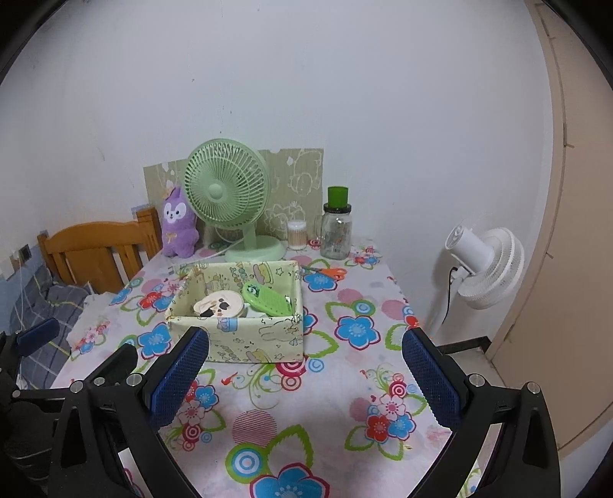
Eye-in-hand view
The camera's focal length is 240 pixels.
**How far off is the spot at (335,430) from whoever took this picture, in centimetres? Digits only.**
23.9

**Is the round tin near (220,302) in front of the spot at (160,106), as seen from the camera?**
yes

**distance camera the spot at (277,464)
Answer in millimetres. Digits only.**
199

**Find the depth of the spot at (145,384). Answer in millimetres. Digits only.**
61

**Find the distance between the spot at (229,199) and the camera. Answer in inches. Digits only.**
18.5

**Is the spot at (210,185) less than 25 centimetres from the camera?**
no

